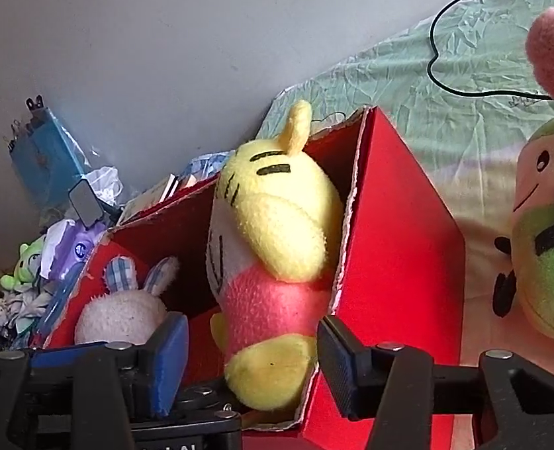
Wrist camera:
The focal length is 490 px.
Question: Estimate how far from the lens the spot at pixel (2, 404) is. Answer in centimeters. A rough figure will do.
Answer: 7 centimeters

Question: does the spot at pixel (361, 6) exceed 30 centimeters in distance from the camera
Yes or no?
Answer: yes

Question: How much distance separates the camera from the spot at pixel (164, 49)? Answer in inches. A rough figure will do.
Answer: 30 inches

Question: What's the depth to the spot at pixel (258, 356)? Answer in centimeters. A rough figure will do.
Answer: 18 centimeters

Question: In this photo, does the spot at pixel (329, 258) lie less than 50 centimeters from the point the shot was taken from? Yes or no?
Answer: yes

